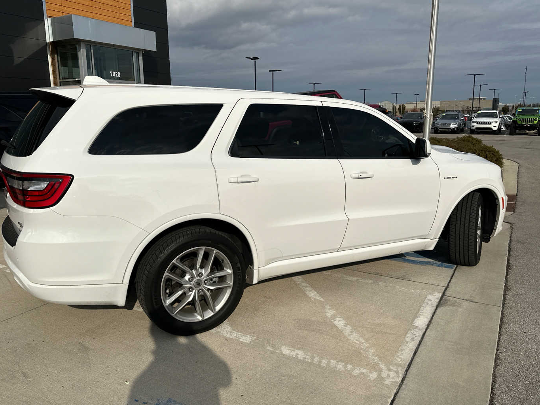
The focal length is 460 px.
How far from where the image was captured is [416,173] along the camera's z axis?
4282 millimetres

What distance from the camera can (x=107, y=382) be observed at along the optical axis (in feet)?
9.31

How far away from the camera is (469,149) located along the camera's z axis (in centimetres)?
1127

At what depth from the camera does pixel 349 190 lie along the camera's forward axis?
12.8ft

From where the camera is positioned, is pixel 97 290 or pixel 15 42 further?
pixel 15 42

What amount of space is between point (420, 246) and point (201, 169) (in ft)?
7.98

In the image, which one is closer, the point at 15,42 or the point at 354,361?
the point at 354,361

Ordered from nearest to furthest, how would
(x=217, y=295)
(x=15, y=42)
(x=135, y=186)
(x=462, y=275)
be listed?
(x=135, y=186) → (x=217, y=295) → (x=462, y=275) → (x=15, y=42)

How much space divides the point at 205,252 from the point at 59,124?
1.31 metres

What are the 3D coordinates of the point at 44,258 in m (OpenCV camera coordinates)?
(-1.41, 0.35, 2.85)

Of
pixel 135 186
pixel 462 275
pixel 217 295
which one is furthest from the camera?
pixel 462 275

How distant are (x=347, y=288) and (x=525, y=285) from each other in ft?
5.66

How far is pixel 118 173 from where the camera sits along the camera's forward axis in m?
2.91

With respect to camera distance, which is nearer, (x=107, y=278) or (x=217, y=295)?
(x=107, y=278)

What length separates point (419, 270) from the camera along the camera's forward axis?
192 inches

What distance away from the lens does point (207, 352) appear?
3.21m

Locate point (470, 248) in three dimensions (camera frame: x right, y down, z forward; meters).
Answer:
(2.06, 0.47, 4.81)

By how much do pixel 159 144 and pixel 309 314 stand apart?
183cm

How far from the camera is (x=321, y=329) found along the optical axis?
3.56 m

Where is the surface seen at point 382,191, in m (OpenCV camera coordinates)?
(0.99, -0.10, 4.08)

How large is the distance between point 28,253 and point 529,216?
290 inches

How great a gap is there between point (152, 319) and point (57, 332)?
2.70ft

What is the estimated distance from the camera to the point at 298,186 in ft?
11.8
